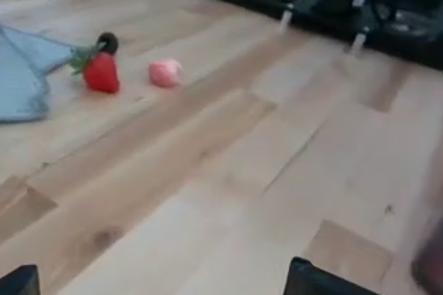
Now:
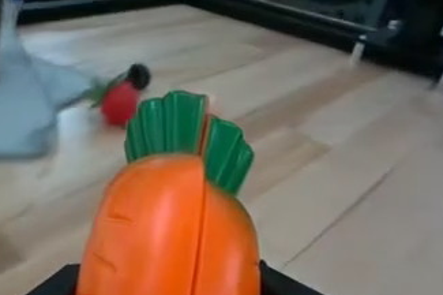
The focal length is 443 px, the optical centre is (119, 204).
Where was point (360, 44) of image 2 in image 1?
[288, 12]
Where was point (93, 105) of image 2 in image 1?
[75, 73]
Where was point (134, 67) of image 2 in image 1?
[103, 36]
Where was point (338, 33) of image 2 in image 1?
[267, 1]
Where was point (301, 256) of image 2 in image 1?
[267, 191]
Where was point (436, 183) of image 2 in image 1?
[357, 131]
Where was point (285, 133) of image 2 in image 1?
[238, 93]
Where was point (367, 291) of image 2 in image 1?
[317, 213]
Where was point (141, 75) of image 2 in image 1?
[111, 43]
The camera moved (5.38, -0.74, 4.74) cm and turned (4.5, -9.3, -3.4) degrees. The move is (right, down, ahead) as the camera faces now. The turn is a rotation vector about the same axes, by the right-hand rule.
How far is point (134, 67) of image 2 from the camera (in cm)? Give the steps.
Match in image 1: (103, 36)
Lens distortion: small
Without the rotation = (103, 36) rotated by (-4.5, 9.3, 3.4) degrees = (184, 75)
Parallax in x = 184 - 134 = 50 px
Pixels from centre = 184 - 119 = 65 px
Depth = (focal length × move right - pixels from centre × move ahead) / parallax = (443 × 5.38 - 65 × 4.74) / 50 = (2383.34 - 308.1) / 50 = 2075.24 / 50 = 41.5 cm
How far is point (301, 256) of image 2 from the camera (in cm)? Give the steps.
Match in image 1: (267, 191)
Lens distortion: small
Without the rotation = (267, 191) rotated by (-4.5, 9.3, 3.4) degrees = (352, 238)
Parallax in x = 352 - 301 = 51 px
Pixels from centre = 352 - 119 = 233 px
Depth = (focal length × move right - pixels from centre × move ahead) / parallax = (443 × 5.38 - 233 × 4.74) / 51 = (2383.34 - 1104.42) / 51 = 1278.92 / 51 = 25.1 cm
